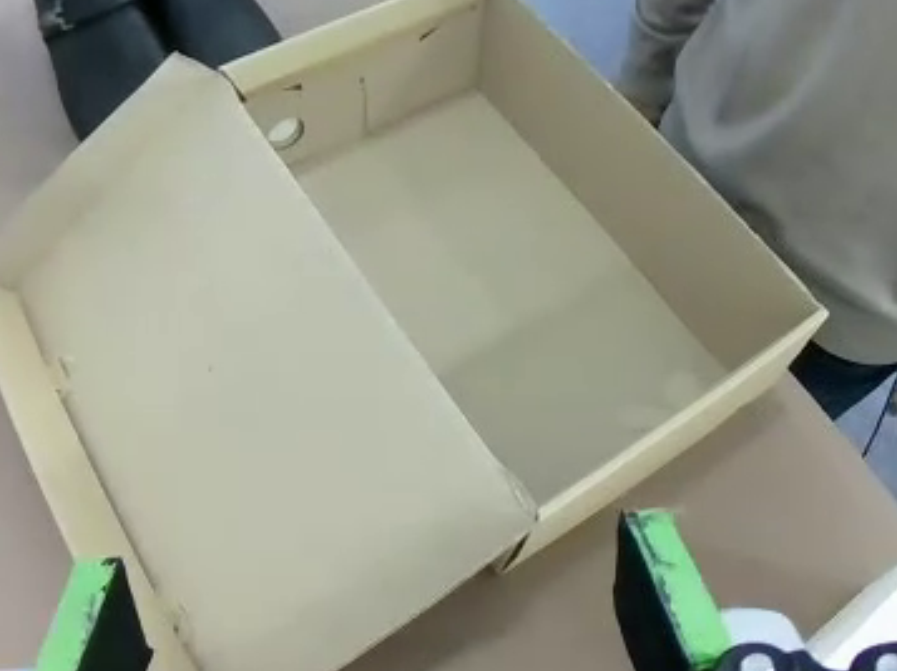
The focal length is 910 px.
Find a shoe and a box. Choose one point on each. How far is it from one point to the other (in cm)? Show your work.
Shoe: at (209, 18), depth ≈ 66.1 cm
Box: at (370, 300), depth ≈ 46.7 cm
Gap across the image ≈ 23.4 cm
Depth gap = 66.1 - 46.7 = 19.4 cm
Straight-line distance = √(gap across the image² + depth gap²) = √(23.4² + 19.4²) = 30.4 cm
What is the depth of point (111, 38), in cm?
64.2
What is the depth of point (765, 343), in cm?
52.9
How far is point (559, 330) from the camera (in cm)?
59.4
